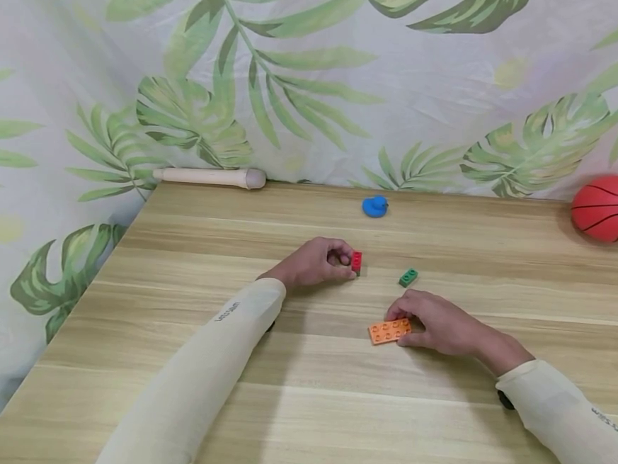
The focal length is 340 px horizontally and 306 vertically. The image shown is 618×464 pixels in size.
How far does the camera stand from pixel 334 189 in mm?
737

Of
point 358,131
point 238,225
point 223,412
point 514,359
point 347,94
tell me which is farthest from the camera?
point 238,225

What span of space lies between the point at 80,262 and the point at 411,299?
567mm

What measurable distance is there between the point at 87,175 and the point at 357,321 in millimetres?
542

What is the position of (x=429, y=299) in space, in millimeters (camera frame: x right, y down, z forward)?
(170, 106, 471)

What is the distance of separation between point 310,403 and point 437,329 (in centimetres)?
20.2

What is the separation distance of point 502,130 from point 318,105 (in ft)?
1.036

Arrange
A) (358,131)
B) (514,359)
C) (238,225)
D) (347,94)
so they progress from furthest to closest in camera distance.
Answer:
(238,225) > (358,131) > (347,94) > (514,359)

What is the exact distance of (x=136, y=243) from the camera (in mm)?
672

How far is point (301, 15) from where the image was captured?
439 mm

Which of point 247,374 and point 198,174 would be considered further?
point 198,174

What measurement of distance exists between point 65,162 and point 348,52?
492 mm

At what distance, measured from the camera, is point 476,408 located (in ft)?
1.463

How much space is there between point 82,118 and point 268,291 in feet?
1.530

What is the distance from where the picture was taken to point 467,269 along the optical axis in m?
0.581

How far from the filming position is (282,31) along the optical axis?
0.455 meters

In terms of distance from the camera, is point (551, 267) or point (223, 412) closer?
point (223, 412)

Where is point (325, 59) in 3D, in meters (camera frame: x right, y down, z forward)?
(0.025, -0.283, 0.504)

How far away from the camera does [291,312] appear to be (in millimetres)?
559

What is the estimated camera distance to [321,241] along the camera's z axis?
0.561 metres

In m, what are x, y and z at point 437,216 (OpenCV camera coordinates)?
(0.257, -0.035, 0.663)

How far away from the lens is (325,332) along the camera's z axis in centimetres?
53.0
